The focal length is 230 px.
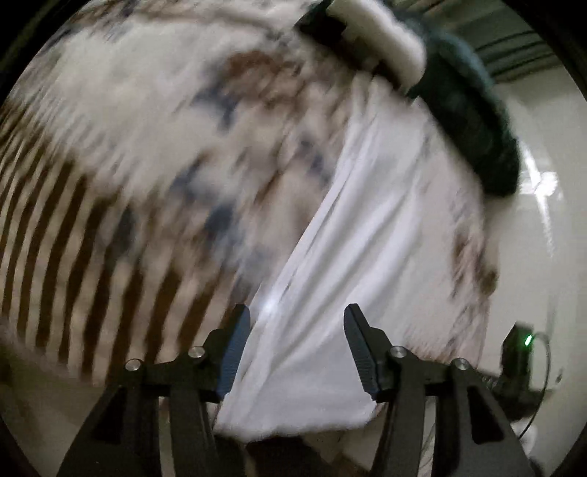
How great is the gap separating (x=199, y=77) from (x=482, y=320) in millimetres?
1130

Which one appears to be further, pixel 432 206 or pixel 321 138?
pixel 432 206

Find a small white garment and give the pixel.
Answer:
(352,234)

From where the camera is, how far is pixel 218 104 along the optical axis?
0.228 m

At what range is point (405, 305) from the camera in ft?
1.143

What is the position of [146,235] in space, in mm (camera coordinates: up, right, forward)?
(11, -141, 178)

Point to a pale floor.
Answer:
(532, 257)

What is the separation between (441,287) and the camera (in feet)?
1.408

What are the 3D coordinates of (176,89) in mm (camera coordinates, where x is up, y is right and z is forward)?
(198, -151, 199)

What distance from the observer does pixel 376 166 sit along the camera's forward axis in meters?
0.351

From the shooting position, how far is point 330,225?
282mm

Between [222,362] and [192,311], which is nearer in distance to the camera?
[222,362]

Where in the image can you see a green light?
[529,339]

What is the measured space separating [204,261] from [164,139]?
0.142 meters

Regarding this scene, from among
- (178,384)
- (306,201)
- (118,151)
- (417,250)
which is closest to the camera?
(178,384)

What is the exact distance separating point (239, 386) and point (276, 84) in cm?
39.7

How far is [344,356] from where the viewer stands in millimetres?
270

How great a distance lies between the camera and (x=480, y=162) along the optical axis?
664 mm

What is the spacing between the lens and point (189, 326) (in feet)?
0.617

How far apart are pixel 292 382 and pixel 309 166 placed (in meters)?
0.269
